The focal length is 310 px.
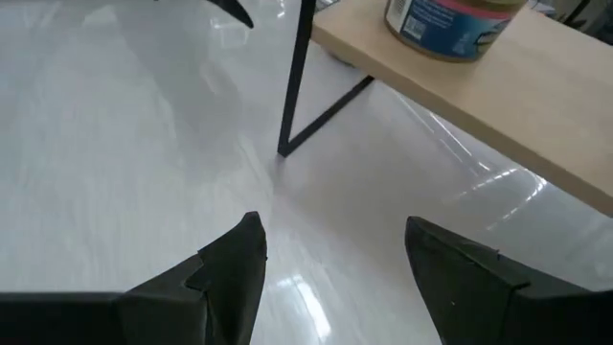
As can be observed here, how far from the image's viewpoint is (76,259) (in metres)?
0.238

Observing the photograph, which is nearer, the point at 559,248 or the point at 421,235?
the point at 421,235

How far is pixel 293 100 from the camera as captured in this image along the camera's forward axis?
0.264 meters

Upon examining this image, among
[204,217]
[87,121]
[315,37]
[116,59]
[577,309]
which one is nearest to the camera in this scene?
[577,309]

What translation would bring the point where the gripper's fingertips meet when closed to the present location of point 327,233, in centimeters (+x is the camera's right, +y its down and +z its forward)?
(0.6, 3.6, 17.7)

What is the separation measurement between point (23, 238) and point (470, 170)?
1.436ft

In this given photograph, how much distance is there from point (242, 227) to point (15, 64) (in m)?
0.424

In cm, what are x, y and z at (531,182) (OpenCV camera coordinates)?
(26.7, 1.0, 37.0)

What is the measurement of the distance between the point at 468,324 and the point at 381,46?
0.181 m

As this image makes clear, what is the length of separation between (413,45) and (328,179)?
157mm

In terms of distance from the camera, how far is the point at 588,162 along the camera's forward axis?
6.80 inches

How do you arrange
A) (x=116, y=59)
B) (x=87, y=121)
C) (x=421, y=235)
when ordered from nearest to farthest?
(x=421, y=235) < (x=87, y=121) < (x=116, y=59)

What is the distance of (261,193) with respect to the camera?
0.985 ft

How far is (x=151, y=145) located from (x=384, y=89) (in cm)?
30.3

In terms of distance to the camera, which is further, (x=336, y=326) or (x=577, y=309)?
(x=336, y=326)

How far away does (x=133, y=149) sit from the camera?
305 millimetres

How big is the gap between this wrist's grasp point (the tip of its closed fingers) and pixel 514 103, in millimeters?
159

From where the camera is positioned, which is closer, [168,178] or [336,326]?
[336,326]

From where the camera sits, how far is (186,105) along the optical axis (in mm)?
352

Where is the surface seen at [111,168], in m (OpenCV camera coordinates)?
(-0.187, -0.006, 0.290)

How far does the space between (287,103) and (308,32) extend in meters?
0.070

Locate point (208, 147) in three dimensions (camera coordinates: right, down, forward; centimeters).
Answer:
(-10.5, -2.8, 32.3)

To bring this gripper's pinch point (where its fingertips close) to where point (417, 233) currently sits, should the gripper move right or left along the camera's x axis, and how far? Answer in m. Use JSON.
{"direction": "right", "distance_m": 0.023}

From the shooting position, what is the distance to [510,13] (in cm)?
18.7

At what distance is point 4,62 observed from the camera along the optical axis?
34.4 centimetres

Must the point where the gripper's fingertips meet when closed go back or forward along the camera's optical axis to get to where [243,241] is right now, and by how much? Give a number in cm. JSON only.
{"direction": "back", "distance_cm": 2.7}

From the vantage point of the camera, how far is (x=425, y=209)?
32.0 centimetres
